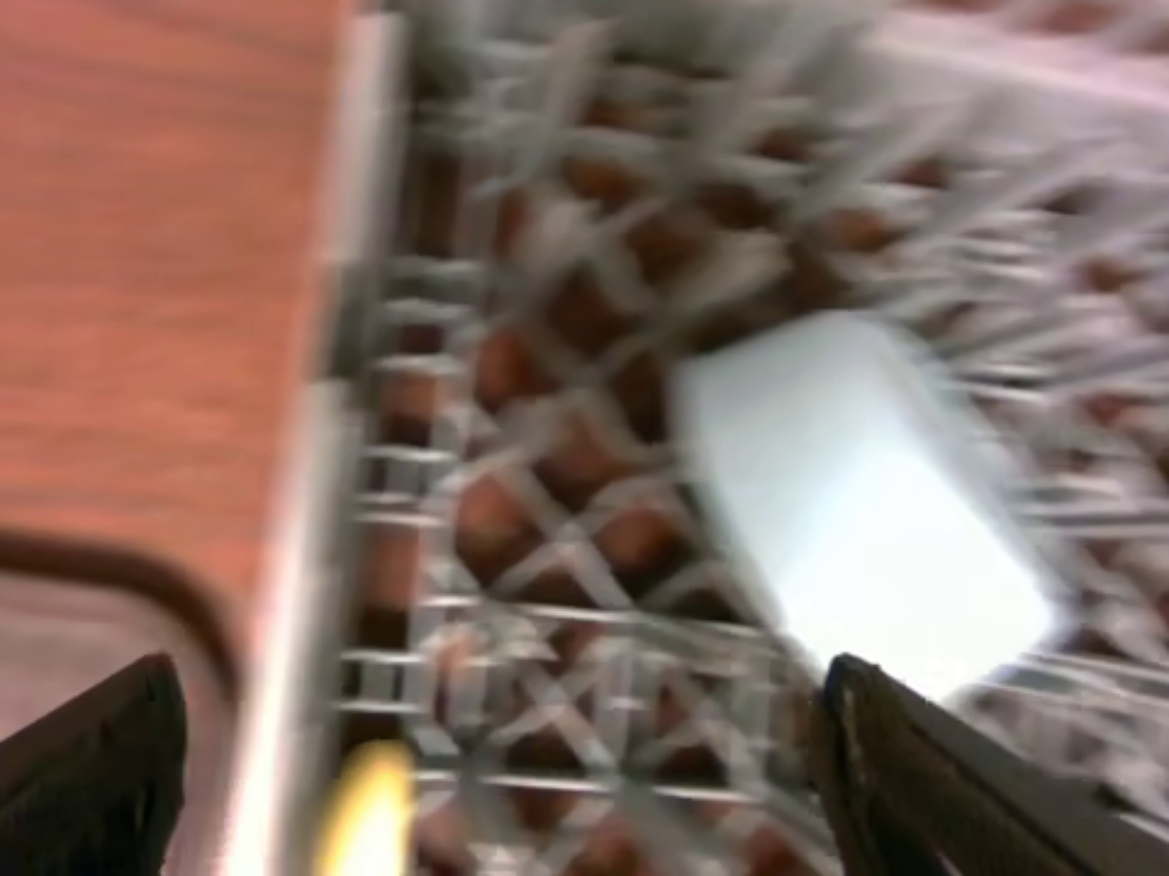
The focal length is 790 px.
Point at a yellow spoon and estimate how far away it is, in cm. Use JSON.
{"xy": [364, 840], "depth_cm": 23.0}
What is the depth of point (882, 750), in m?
0.074
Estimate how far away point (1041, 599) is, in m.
0.191
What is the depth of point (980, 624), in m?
0.188
